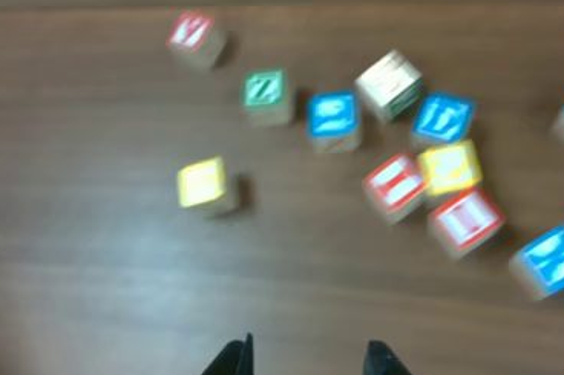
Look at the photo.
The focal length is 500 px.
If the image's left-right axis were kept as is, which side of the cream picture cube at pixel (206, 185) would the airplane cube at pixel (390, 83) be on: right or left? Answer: right
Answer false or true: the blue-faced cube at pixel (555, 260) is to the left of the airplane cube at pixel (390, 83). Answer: false
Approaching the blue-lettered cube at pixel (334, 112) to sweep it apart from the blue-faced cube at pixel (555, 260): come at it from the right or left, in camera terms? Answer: right
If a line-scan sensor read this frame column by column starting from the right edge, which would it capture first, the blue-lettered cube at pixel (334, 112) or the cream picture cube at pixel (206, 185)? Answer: the blue-lettered cube
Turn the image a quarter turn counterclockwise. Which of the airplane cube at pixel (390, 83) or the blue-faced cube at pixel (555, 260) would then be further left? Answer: the airplane cube
